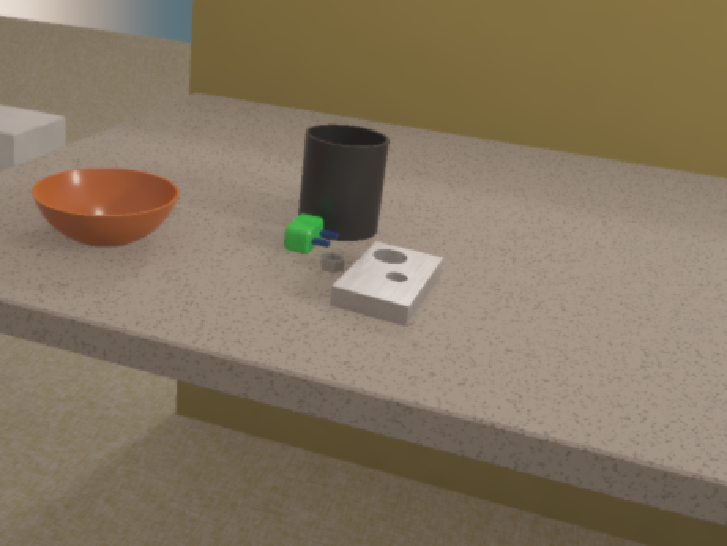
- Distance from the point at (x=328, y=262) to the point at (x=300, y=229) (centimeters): 4.4
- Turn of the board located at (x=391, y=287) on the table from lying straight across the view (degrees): 71
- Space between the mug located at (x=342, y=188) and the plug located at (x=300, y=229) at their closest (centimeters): 0.8
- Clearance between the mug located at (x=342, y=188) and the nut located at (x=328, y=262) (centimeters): 5.1
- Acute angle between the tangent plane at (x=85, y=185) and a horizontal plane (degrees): 62
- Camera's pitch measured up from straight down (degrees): 66
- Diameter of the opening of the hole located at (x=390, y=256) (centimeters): 3.0
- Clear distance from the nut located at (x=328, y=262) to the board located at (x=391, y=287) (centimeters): 1.3
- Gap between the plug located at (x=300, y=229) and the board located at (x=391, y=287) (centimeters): 3.5
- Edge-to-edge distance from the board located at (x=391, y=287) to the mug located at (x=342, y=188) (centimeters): 4.0
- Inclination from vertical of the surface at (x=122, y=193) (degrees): 35
